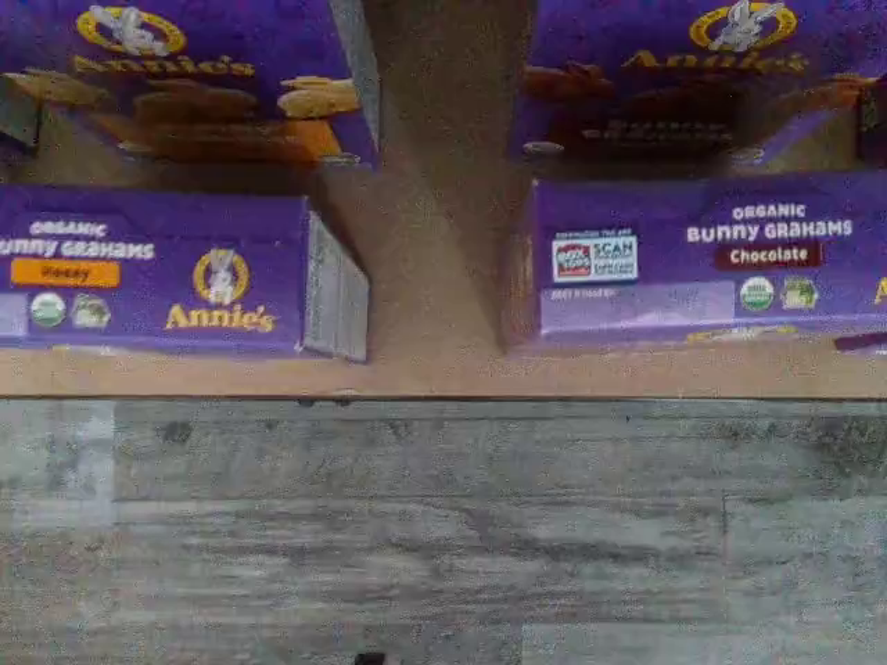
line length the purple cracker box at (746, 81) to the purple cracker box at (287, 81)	7 inches
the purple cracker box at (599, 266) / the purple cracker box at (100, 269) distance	6 inches
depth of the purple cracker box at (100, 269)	10 inches
